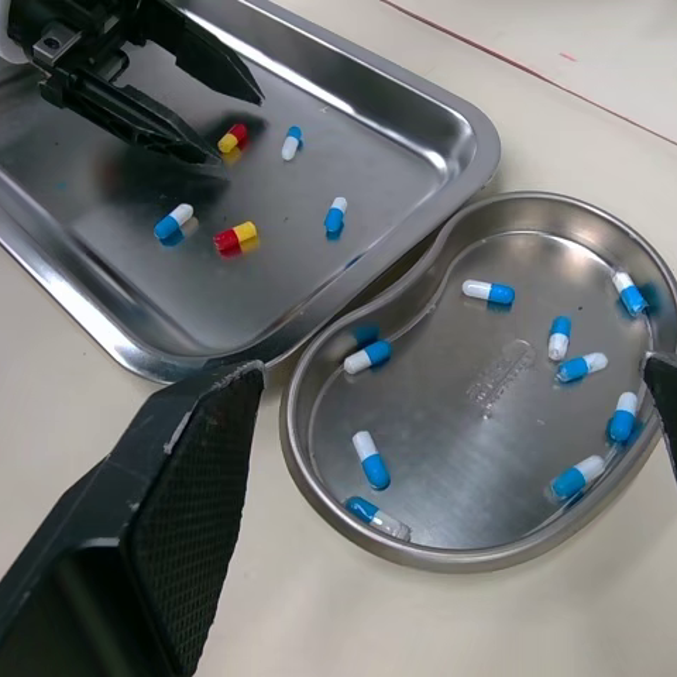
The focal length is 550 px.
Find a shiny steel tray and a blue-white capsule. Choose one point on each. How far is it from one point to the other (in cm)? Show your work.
Shiny steel tray: pixel (74, 200), depth ~ 27.2 cm
Blue-white capsule: pixel (378, 351), depth ~ 22.0 cm
Gap in the image plane ~ 17.1 cm
Depth gap = 27.2 - 22.0 = 5.2 cm
Distance = sqrt(gap in the image plane**2 + depth gap**2) = sqrt(17.1**2 + 5.2**2) = 17.9 cm
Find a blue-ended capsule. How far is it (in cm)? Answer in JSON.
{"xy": [625, 409], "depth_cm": 20.8}
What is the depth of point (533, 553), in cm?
16.7
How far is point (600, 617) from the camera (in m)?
0.170
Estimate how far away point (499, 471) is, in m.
0.199
